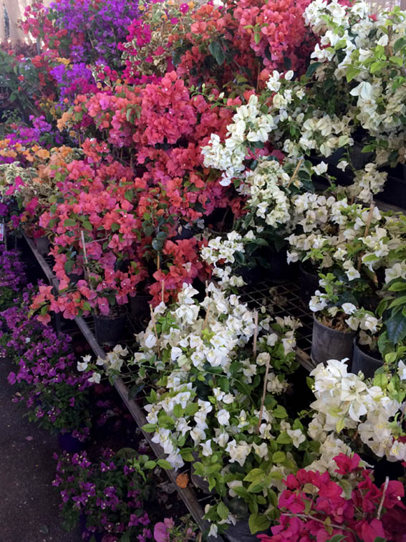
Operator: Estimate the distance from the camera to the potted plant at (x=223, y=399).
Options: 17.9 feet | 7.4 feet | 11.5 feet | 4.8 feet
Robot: 7.4 feet
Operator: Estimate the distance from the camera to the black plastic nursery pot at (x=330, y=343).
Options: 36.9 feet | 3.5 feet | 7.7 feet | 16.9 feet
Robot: 7.7 feet
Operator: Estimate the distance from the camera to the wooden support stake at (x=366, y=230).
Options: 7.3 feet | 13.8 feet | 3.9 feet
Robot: 7.3 feet
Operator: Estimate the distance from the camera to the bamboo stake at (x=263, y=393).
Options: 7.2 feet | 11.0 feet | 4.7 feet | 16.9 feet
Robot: 7.2 feet
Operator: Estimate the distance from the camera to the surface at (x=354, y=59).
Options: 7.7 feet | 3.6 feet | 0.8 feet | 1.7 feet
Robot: 7.7 feet
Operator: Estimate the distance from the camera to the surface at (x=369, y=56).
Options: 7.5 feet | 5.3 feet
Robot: 7.5 feet
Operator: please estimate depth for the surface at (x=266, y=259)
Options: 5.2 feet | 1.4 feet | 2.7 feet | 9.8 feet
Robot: 9.8 feet
